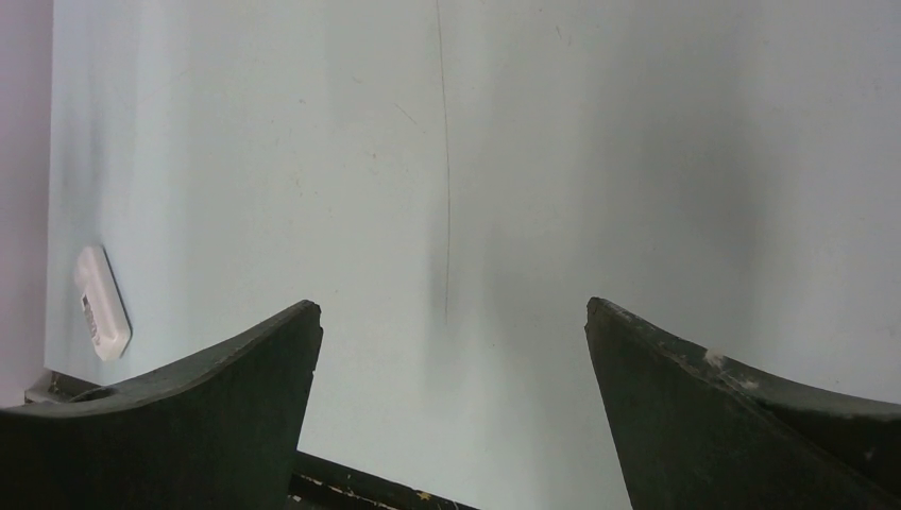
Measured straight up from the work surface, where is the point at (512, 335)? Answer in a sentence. Measured up from the work surface, the point at (512, 335) is at 0.0 cm.
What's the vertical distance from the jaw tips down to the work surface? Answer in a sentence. The fingertips are 7.6 cm off the work surface.
